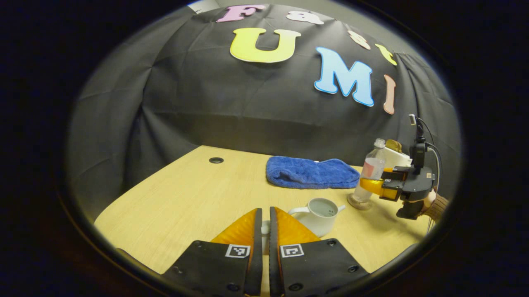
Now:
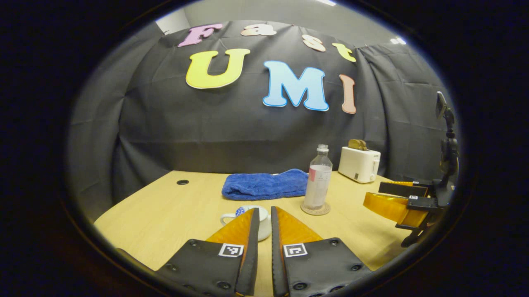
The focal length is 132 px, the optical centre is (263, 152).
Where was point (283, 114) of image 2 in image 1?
[332, 101]
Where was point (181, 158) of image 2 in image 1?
[215, 133]
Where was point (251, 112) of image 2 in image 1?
[300, 94]
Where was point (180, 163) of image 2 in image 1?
[212, 138]
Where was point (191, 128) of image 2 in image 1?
[232, 101]
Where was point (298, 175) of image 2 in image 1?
[340, 166]
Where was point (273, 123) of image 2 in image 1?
[322, 109]
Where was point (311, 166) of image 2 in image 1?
[366, 160]
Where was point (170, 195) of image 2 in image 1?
[203, 174]
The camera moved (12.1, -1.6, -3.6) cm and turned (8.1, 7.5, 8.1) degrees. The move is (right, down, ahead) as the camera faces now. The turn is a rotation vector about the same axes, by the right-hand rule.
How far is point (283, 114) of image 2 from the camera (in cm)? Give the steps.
Match in image 1: (332, 101)
Lens distortion: too large to triangulate
Depth ≈ 64.1 cm
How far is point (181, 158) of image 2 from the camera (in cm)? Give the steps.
Match in image 1: (215, 133)
Lens distortion: too large to triangulate
Depth ≈ 60.3 cm
